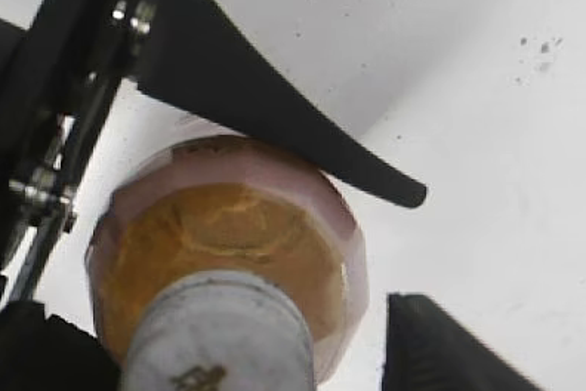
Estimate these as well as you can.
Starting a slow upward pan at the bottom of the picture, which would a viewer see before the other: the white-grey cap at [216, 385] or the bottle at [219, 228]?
The white-grey cap
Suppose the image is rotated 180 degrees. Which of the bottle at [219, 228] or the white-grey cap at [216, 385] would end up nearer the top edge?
The white-grey cap
